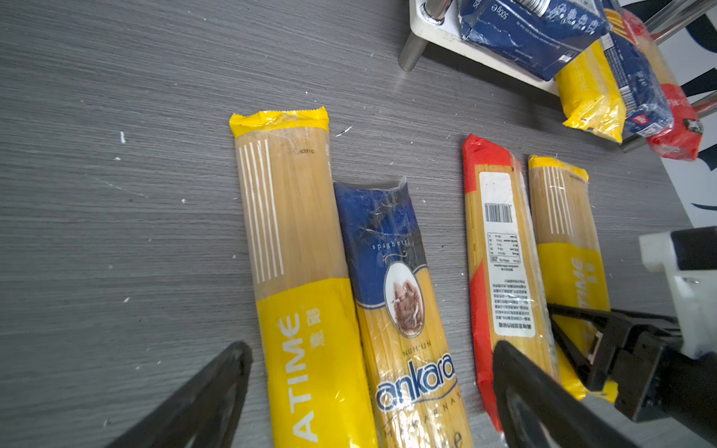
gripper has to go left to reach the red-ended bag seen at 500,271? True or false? False.
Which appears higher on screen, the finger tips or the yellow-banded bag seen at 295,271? The yellow-banded bag seen at 295,271.
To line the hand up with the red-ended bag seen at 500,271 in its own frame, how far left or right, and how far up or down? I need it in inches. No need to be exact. right 5, down 3
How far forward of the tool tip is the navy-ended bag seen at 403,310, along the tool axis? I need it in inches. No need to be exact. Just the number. 3
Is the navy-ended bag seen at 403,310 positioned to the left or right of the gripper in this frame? right
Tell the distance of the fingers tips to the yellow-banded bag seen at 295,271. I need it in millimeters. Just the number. 99
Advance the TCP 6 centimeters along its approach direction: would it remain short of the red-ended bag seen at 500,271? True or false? True.
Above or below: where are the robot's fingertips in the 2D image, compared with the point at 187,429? Above.
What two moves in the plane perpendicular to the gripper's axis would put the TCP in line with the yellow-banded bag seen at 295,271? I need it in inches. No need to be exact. left 2, down 1
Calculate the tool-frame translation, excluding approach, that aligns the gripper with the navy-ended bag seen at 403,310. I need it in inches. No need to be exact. right 1, down 3
